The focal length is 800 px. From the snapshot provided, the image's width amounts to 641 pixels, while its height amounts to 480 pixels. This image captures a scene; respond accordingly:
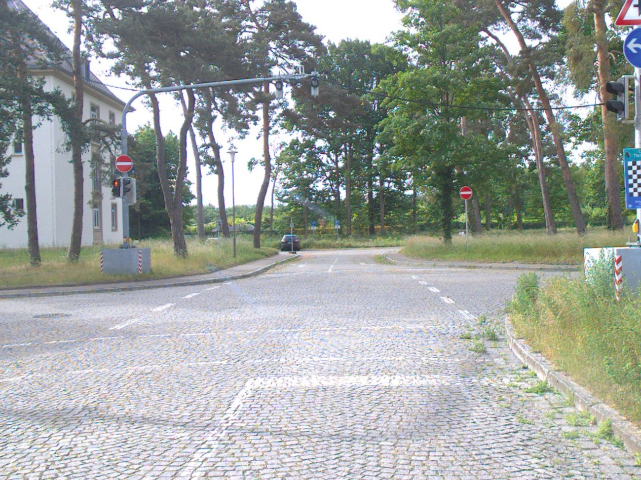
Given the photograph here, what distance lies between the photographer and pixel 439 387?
25.6 ft

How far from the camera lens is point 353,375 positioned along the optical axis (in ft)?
28.2

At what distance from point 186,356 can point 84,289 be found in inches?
629

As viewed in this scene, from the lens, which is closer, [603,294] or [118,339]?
[603,294]

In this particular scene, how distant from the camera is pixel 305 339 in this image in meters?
11.5

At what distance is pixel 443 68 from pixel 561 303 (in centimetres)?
3333

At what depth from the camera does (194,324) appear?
14114 millimetres

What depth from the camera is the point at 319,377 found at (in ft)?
27.6

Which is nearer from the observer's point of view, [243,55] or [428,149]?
[243,55]

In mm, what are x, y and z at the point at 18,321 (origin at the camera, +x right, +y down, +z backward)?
(-5905, 1519, -16049)

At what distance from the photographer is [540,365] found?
8.57m

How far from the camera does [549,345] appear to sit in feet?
29.4

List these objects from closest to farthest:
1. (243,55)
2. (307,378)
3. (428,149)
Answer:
1. (307,378)
2. (243,55)
3. (428,149)

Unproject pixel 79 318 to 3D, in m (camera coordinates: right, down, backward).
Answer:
(-4.76, 1.48, -16.17)

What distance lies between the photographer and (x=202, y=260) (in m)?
34.8

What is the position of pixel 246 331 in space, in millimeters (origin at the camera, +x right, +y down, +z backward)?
(-1155, 1369, -12636)

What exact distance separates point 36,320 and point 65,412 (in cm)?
916

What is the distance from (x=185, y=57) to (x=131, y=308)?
54.8ft

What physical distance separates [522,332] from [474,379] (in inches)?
87.3

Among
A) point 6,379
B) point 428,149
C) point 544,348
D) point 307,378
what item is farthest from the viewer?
point 428,149

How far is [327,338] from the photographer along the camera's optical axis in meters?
11.4

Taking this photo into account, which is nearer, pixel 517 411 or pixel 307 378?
pixel 517 411

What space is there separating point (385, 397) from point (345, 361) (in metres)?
1.91
